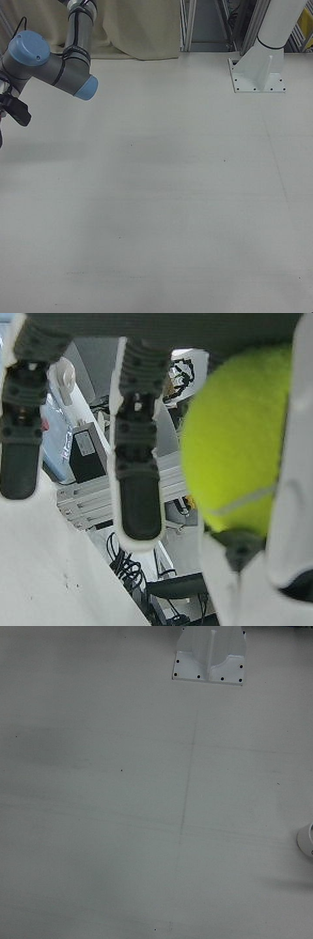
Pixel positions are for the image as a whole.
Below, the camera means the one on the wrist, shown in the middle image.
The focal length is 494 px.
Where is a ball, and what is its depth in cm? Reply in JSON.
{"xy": [249, 447], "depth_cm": 10.3}
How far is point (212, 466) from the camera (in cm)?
10.9
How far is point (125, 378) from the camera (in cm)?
18.7
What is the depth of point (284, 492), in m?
0.08
